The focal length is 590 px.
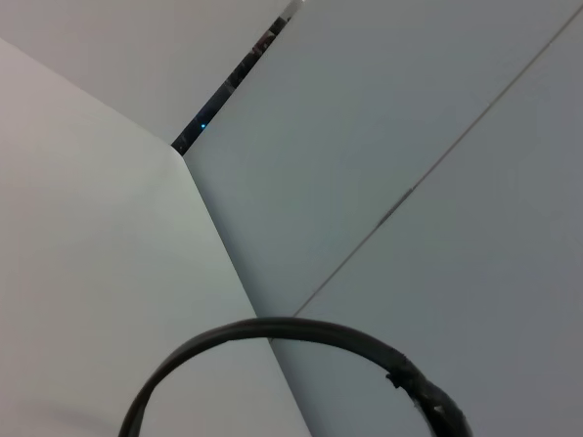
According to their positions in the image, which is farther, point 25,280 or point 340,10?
point 340,10

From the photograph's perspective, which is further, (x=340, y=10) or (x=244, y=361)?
(x=340, y=10)

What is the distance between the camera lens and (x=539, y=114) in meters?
0.483

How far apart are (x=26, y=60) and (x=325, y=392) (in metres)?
0.520

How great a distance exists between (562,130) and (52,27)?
58.2 cm

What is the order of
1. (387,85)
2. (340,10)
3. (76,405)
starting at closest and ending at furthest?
(76,405) → (387,85) → (340,10)

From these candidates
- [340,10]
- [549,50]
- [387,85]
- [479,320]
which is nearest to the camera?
[479,320]

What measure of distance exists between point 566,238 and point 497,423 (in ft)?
0.459

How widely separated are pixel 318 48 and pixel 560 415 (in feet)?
1.721

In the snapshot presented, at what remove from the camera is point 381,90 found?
63.4cm

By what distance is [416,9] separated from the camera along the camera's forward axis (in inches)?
25.46

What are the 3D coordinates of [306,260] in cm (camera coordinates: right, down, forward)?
(1.6, 4.4, 61.2)

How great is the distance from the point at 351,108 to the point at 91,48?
0.340 meters

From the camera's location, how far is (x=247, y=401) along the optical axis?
0.473m

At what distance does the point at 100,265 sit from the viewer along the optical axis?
471mm

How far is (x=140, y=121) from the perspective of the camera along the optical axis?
0.828 m

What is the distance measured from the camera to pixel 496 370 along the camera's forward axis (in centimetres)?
42.3

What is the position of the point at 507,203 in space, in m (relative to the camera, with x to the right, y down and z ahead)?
(0.172, -0.012, 0.471)

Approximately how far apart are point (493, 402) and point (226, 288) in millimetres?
293

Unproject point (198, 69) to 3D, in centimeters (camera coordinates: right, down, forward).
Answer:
(-12.6, -20.2, 80.9)

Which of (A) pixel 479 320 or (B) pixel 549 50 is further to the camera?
(B) pixel 549 50

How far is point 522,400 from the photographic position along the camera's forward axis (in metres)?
0.401

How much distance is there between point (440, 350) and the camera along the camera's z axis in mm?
461
